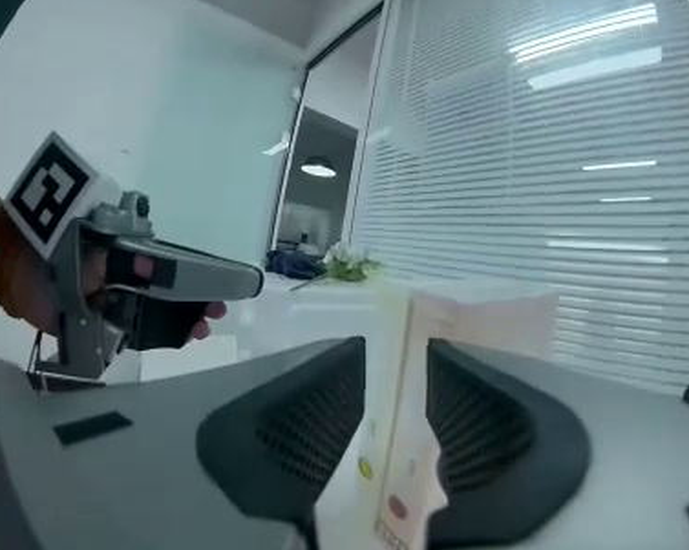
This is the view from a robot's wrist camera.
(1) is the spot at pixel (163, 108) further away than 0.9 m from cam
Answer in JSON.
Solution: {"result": true}
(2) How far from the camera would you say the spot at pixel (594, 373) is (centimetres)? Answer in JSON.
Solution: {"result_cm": 37.9}
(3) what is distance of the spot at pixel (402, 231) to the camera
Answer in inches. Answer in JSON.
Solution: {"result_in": 32.0}
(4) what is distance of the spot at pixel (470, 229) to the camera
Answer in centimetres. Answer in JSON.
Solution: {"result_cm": 61.9}
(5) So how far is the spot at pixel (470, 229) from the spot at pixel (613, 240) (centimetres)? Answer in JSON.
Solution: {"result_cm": 32.3}
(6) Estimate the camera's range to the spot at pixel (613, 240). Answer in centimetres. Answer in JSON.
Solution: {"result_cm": 35.2}
